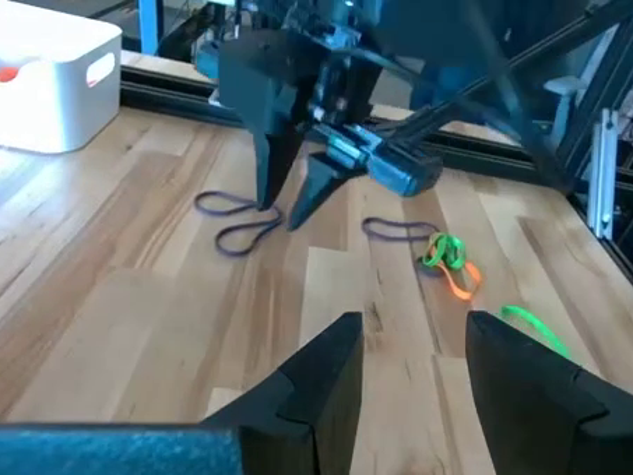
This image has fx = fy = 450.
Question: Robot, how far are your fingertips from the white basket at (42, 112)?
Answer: roughly 402 millimetres

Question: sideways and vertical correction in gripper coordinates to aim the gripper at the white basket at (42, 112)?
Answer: left: 283 millimetres, then up: 41 millimetres

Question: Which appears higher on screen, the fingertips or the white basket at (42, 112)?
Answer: the white basket at (42, 112)

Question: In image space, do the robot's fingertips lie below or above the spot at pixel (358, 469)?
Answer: above

